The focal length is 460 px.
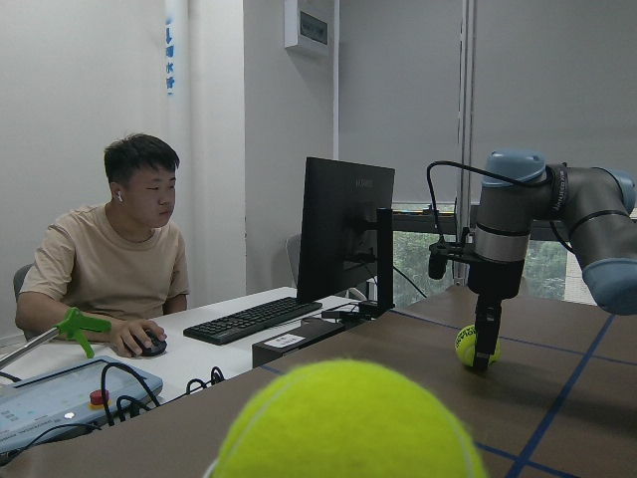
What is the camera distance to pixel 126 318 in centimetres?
129.9

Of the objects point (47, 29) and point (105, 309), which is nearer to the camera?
point (105, 309)

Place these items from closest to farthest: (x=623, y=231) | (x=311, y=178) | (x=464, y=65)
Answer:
(x=623, y=231), (x=311, y=178), (x=464, y=65)

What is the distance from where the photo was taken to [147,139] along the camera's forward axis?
3.789ft

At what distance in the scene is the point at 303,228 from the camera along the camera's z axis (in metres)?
0.98

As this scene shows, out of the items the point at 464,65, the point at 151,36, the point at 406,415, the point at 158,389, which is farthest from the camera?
the point at 151,36

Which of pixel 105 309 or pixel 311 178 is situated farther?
pixel 105 309

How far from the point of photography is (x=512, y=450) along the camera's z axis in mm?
508

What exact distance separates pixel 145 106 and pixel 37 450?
2.15 metres

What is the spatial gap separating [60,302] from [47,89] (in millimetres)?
1256

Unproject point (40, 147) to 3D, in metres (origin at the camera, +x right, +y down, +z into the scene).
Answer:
(-1.215, -0.407, 2.012)

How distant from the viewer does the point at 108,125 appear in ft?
7.31

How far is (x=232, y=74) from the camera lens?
2247mm

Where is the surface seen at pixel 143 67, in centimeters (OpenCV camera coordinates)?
(-88.3, -87.9, 233.4)

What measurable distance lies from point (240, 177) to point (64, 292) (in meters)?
1.21

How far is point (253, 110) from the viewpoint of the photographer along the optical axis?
2.28 m

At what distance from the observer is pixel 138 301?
1.32 metres

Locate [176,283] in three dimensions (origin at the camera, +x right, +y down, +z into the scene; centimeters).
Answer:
(-44.6, 13.3, 145.3)

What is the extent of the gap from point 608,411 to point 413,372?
10.23 inches

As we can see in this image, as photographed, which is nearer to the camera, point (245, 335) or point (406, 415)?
point (406, 415)

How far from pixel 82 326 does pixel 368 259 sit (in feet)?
2.32

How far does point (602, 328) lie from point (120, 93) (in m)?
2.22

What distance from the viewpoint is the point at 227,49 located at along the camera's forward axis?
2.25m
